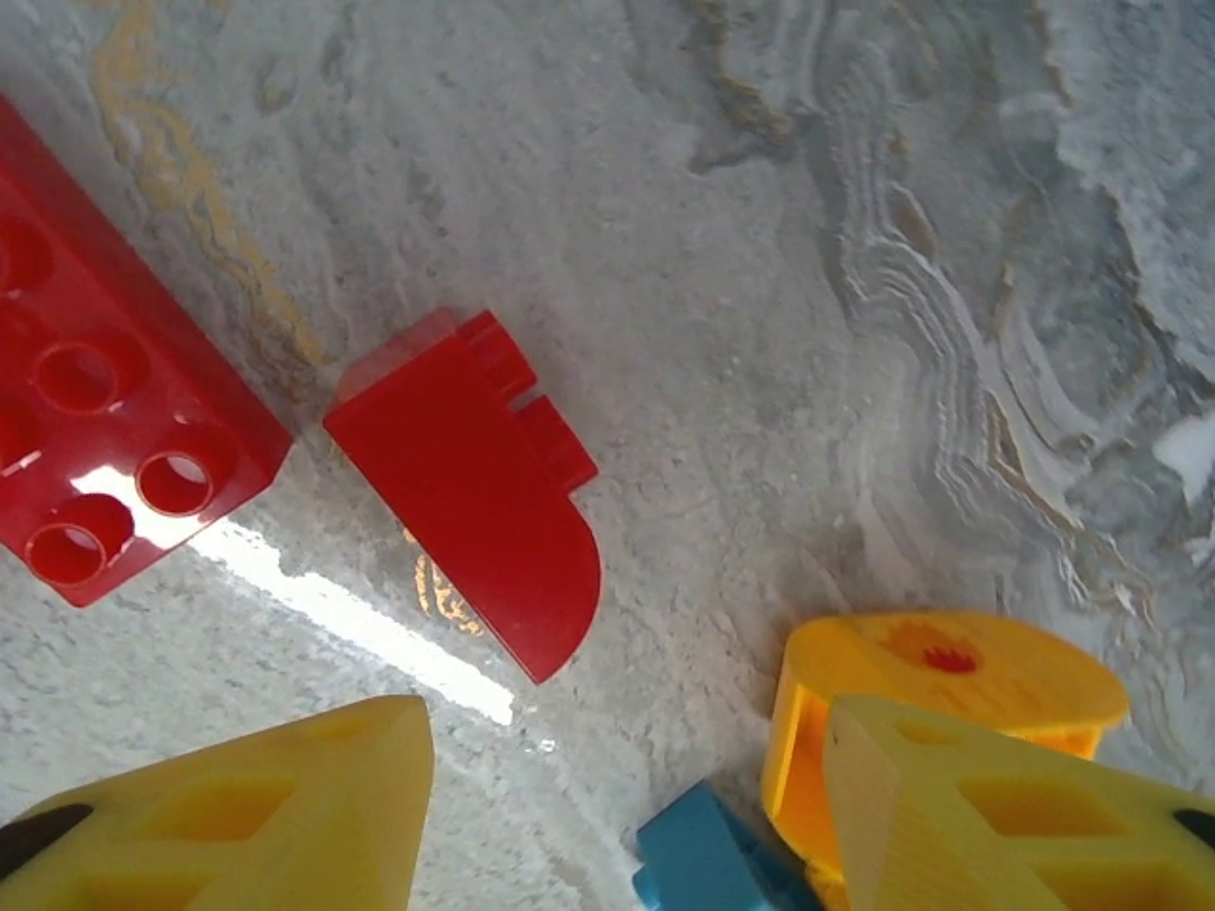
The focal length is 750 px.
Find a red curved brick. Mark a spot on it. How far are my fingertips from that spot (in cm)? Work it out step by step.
Where the fingertips would meet: pixel (627, 736), depth: about 9.3 cm
Red curved brick: pixel (485, 484), depth: about 9.5 cm
Ahead = object depth - fingertip depth = 9.5 - 9.3 = 0.2 cm
Right of the fingertips: about -1.8 cm
Down from the fingertips: about -3.1 cm
Total distance = sqrt(ahead^2 + right^2 + down^2) = sqrt(0.2^2 + (-1.8)^2 + (-3.1)^2) = 3.6 cm
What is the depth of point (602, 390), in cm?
12.7
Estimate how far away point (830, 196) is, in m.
0.127
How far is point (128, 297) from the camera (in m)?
0.091
